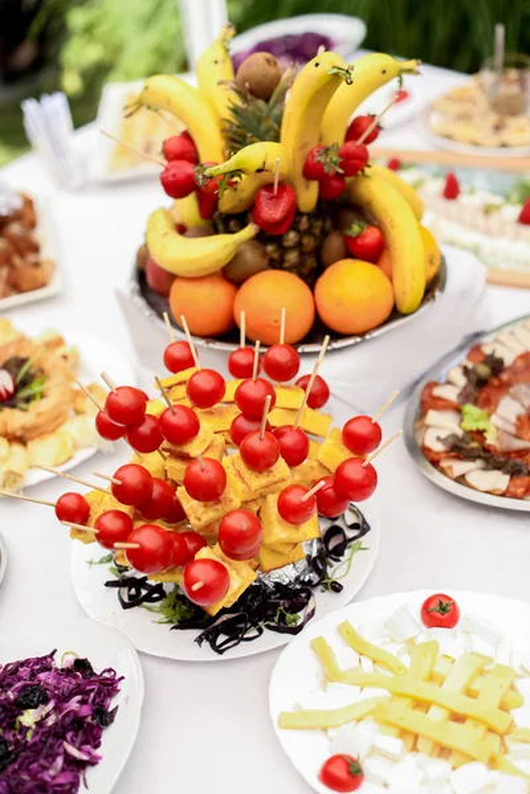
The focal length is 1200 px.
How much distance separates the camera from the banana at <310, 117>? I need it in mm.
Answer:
~1156 mm
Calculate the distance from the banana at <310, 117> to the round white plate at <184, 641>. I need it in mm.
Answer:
~509 mm
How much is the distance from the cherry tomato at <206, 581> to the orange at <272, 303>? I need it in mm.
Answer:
~341 mm
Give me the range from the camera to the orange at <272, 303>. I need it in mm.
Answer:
~1175 mm
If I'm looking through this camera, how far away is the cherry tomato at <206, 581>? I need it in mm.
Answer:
~935 mm
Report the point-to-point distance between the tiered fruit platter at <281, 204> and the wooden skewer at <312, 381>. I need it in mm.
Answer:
~232 mm
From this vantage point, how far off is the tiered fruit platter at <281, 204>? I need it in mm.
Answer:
~1164 mm
